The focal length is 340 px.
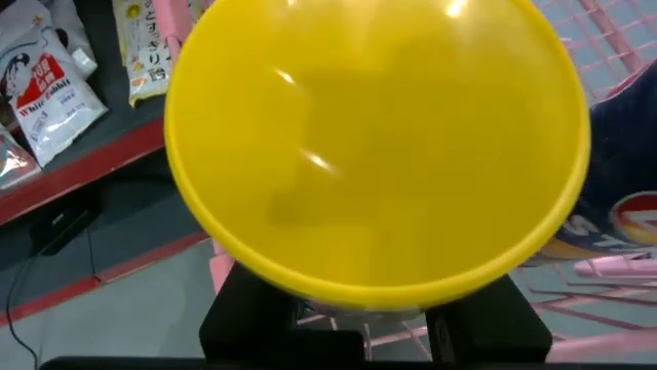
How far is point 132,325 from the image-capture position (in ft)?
3.185

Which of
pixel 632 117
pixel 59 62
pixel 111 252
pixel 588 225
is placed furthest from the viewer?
pixel 111 252

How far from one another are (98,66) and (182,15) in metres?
0.381

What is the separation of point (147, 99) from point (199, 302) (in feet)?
2.116

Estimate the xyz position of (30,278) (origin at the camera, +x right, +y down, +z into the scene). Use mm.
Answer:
(-875, 258, 974)

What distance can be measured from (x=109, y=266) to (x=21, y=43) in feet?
2.043

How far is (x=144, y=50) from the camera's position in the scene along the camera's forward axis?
45.9cm

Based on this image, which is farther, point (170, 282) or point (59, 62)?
point (170, 282)

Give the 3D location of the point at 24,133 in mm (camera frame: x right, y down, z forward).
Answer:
(-450, -83, 489)

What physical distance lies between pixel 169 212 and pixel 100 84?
0.453 metres

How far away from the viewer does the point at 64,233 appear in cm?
92.6

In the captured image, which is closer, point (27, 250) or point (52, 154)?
point (52, 154)

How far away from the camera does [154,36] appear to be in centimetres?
46.4

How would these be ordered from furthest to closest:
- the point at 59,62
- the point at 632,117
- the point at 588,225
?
the point at 59,62 > the point at 588,225 > the point at 632,117

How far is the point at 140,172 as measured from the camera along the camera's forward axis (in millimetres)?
927

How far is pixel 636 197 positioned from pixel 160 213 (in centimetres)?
96.1

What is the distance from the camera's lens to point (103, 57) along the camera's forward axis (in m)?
0.506

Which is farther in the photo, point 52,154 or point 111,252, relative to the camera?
point 111,252

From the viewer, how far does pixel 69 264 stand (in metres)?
0.947

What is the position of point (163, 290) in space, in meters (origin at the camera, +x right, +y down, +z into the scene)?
(-0.476, 0.290, 0.959)

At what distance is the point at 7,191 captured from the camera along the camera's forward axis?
0.512 metres

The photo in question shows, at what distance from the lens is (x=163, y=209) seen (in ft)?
2.927

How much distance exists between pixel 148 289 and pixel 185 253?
15.7 centimetres
